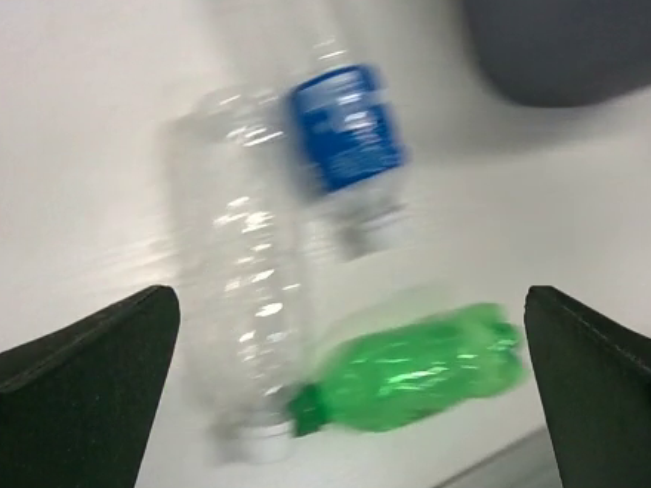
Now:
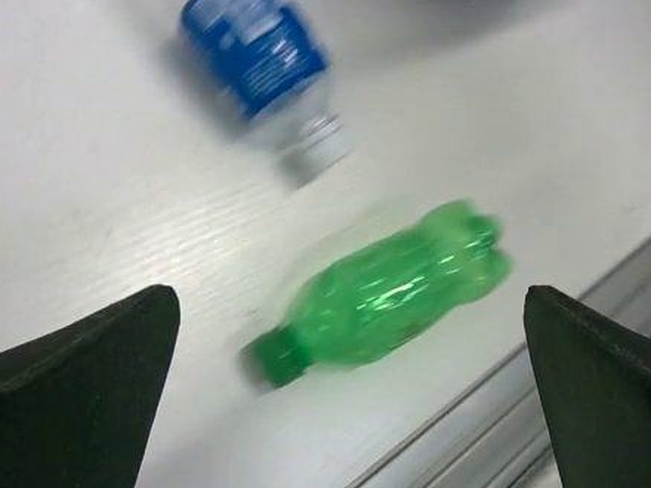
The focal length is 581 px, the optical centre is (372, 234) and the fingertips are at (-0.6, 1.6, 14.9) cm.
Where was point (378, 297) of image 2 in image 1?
[400, 376]
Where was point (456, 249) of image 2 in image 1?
[479, 348]
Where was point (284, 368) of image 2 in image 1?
[305, 422]
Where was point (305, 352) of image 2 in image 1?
[326, 411]
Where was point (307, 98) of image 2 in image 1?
[379, 186]
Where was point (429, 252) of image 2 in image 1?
[454, 345]
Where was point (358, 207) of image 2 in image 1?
[400, 286]
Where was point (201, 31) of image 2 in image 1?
[302, 113]
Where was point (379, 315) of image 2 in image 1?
[398, 393]
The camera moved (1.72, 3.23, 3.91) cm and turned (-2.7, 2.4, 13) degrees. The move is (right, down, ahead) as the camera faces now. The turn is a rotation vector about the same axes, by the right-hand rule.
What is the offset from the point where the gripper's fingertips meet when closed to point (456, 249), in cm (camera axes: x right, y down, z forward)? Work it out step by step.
In image 1: (479, 348)
Lens distortion: small
Corrected for the turn = (479, 348) rotated by (2.7, -2.4, -13) degrees = (473, 296)
Parallax in y = 296 - 249 = 47 px
Pixels from centre = 296 - 234 = 62 px
Depth = (focal length × move down - pixels from centre × move ahead) / parallax = (581 × 3.23 - 62 × 3.91) / 47 = (1876.63 - 242.42) / 47 = 1634.21 / 47 = 34.8 cm
Right of the camera = (x - centre x) × depth / focal length = (456 - 372) × 34.8 / 581 = 5.0 cm
Down from the camera = (y - centre y) × depth / focal length = (249 - 234) × 34.8 / 581 = 0.9 cm
Offset = (right, down, depth) - fingertips = (5.0, 0.9, 34.8) - (-0.6, 1.6, 14.9) = (5.6, -0.7, 19.9) cm
If I closed now, would that point be between the fingertips? no
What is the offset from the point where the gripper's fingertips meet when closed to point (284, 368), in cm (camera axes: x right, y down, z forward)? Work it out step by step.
In image 1: (305, 422)
Lens distortion: small
Corrected for the turn = (305, 422) rotated by (2.7, -2.4, -13) degrees = (322, 406)
Parallax in x = 322 - 284 = 38 px
Pixels from centre = 322 - 372 = -50 px
Depth = (focal length × move right - pixels from centre × move ahead) / parallax = (581 × 1.72 - (-50) × 3.91) / 38 = (999.32 - (-195.5)) / 38 = 1194.82 / 38 = 31.4 cm
Right of the camera = (x - centre x) × depth / focal length = (284 - 372) × 31.4 / 581 = -4.8 cm
Down from the camera = (y - centre y) × depth / focal length = (368 - 234) × 31.4 / 581 = 7.2 cm
Offset = (right, down, depth) - fingertips = (-4.8, 7.2, 31.4) - (-0.6, 1.6, 14.9) = (-4.2, 5.6, 16.5) cm
If I closed now, would that point be between the fingertips? no
